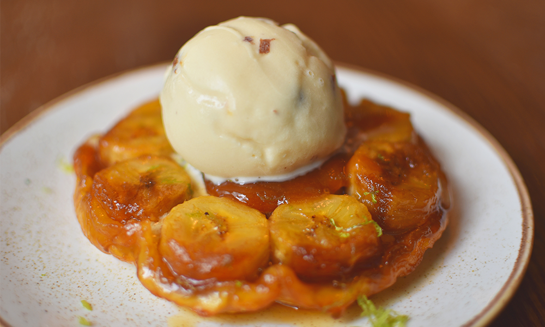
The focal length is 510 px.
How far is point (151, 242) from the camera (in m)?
0.147
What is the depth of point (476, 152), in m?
0.192
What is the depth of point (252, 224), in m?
0.148
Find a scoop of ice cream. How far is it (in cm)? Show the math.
Pixel: (251, 100)
Edge pixels: (161, 92), (341, 108)
Apparent size = √((341 - 161)² + (108 - 92)²) = 181 px
True size ≈ 5.6 cm
Distance from the camera = focal length · true size / apparent size = 510 · 5.6 / 181 = 15.8 cm
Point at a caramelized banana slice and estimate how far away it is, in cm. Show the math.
Pixel: (323, 236)
Edge pixels: (271, 237), (380, 234)
Apparent size = √((380 - 271)² + (237 - 234)²) = 109 px
True size ≈ 3.1 cm
Distance from the camera = focal length · true size / apparent size = 510 · 3.1 / 109 = 14.5 cm
